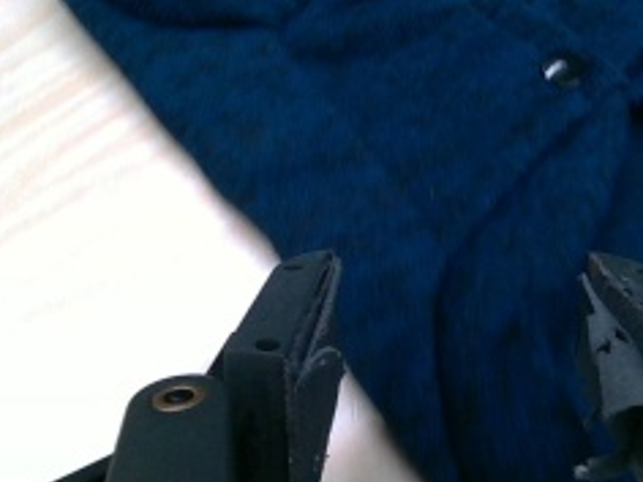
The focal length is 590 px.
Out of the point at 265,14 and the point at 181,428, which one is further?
the point at 265,14

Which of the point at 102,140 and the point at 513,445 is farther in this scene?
the point at 102,140

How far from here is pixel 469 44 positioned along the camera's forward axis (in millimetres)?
173

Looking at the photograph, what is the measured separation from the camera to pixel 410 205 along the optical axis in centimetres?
14.5

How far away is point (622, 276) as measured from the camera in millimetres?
86

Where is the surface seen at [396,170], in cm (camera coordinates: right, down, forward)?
(2.0, -1.8, 15.3)

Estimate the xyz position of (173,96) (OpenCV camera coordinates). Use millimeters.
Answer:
(-41, -41, 177)

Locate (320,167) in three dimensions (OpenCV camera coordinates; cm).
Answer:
(0.0, -1.9, 15.5)

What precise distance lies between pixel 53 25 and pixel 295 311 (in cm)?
17.1

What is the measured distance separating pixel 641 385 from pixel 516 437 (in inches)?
1.85

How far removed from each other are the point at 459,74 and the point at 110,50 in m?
0.10

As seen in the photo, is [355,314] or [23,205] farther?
[23,205]

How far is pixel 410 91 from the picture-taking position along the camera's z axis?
0.550 ft

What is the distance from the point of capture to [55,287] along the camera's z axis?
0.15 meters

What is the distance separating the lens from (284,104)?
0.17 m

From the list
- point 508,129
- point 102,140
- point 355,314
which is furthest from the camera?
point 102,140

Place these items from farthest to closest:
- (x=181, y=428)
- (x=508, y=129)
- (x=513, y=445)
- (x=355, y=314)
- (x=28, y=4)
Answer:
(x=28, y=4) > (x=508, y=129) > (x=355, y=314) > (x=513, y=445) > (x=181, y=428)

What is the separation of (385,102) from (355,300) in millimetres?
62

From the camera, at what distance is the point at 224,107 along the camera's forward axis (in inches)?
6.68

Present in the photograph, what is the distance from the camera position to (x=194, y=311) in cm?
14.8

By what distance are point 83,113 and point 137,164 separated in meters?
0.03

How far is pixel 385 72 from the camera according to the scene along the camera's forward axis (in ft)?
0.57

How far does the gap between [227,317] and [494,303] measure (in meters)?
0.06
